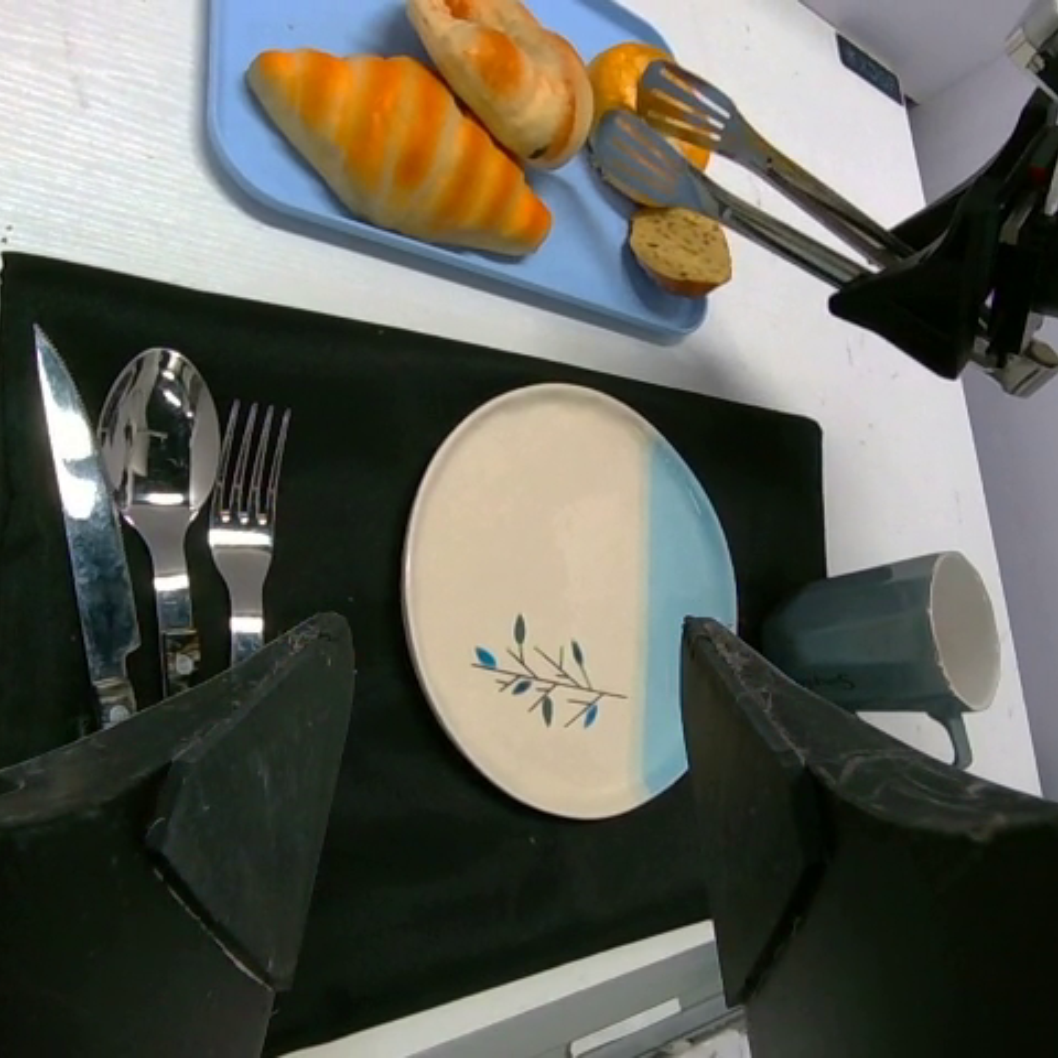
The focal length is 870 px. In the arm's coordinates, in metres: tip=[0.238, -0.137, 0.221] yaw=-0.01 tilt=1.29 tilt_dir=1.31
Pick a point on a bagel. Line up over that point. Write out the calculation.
Bagel: pixel (508, 67)
Spot straight below the gripper: (157, 720)
Error right in the image ≈ 0.089 m
Error up in the image ≈ 0.288 m
Image right, in the arm's axes = (cos(yaw), sin(yaw)) = (cos(-0.01), sin(-0.01)) = (1.000, -0.010)
Image up, in the arm's axes = (-sin(yaw), cos(yaw)) = (0.010, 1.000)
Move = error right × image right + error up × image up = 0.089 × (1.000, -0.010) + 0.288 × (0.010, 1.000) = (0.092, 0.287) m
Goal = tip + move = (0.238, -0.137) + (0.092, 0.287) = (0.330, 0.150) m
Distance to move = √(0.092² + 0.287²) = 0.301 m
Already lined up (within 0.02 m)? 0.301 ≥ 0.02, so no
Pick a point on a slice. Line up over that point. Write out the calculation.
Slice: pixel (679, 247)
Spot straight below the gripper: (157, 720)
Error right in the image ≈ 0.250 m
Error up in the image ≈ 0.293 m
Image right, in the arm's axes = (cos(yaw), sin(yaw)) = (cos(-0.01), sin(-0.01)) = (1.000, -0.010)
Image up, in the arm's axes = (-sin(yaw), cos(yaw)) = (0.010, 1.000)
Move = error right × image right + error up × image up = 0.250 × (1.000, -0.010) + 0.293 × (0.010, 1.000) = (0.253, 0.290) m
Goal = tip + move = (0.238, -0.137) + (0.253, 0.290) = (0.491, 0.153) m
Distance to move = √(0.253² + 0.290²) = 0.385 m
Already lined up (within 0.02 m)? 0.385 ≥ 0.02, so no
